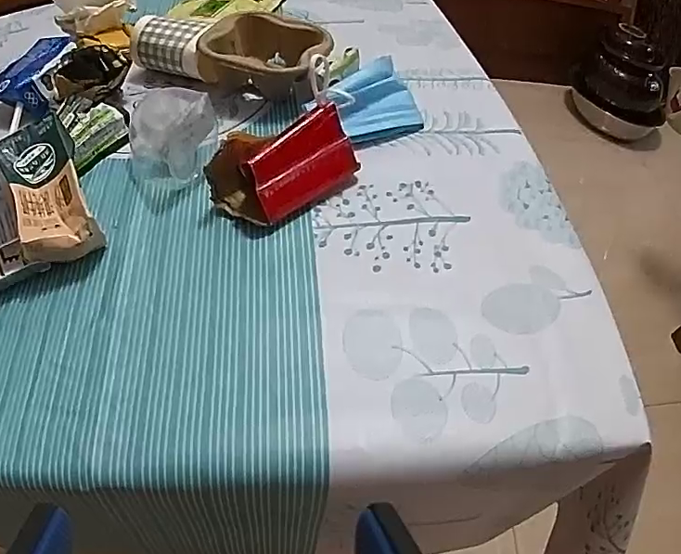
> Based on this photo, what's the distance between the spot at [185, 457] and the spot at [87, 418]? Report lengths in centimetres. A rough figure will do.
The distance is about 6 cm.
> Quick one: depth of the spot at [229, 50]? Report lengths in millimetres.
I'd say 454 mm.
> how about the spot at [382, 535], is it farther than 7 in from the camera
no
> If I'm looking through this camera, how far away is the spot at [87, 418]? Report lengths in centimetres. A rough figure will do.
It's about 26 cm away.
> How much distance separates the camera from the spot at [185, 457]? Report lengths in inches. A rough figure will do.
The camera is 10 in from the spot at [185, 457].
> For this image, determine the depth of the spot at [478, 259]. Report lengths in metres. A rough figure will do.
Depth: 0.35 m.
